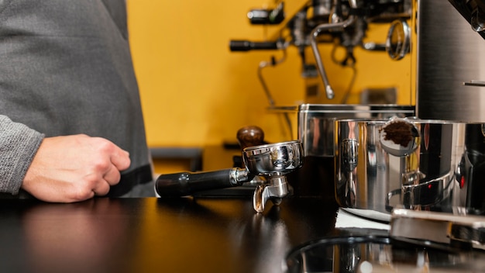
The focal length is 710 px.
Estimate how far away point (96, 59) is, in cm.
119.8
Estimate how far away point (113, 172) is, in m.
0.985
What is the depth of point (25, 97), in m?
1.084
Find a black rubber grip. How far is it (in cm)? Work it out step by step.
Position in the image: (192, 182)
Opposite edges: (155, 187), (230, 177)
Size in the image = sqrt((230 - 155)^2 + (187 - 177)^2) = 76 px
Physical size ≈ 9.7 cm
Depth = focal length * physical size / size in the image = 710 * 9.7 / 76 = 90.6 cm
